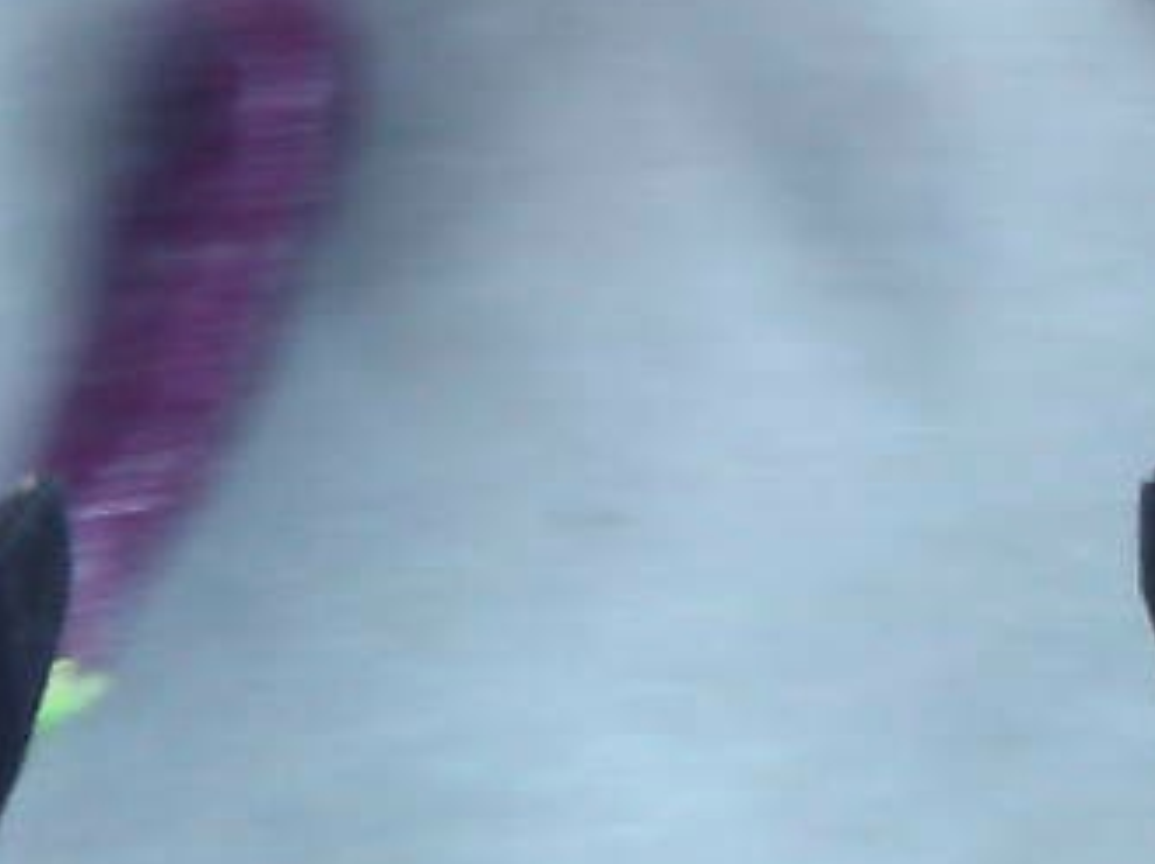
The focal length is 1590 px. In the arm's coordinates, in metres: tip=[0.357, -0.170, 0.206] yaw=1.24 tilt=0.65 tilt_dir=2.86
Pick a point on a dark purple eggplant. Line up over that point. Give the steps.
Dark purple eggplant: pixel (190, 253)
Going straight down, the gripper lands at: (650, 613)
Error right in the picture ~ -0.086 m
Error up in the picture ~ 0.067 m
Picture right, in the arm's axes = (cos(yaw), sin(yaw)) = (cos(1.24), sin(1.24)) = (0.325, 0.946)
Picture up, in the arm's axes = (-sin(yaw), cos(yaw)) = (-0.946, 0.325)
Move = error right * picture right + error up * picture up = -0.086 * (0.325, 0.946) + 0.067 * (-0.946, 0.325) = (-0.091, -0.060) m
New position = tip + move = (0.357, -0.170) + (-0.091, -0.060) = (0.266, -0.230) m
Distance to move = sqrt((-0.091)**2 + (-0.060)**2) = 0.109 m
Lined up before moving (within 0.02 m)? 0.109 >= 0.02, so no
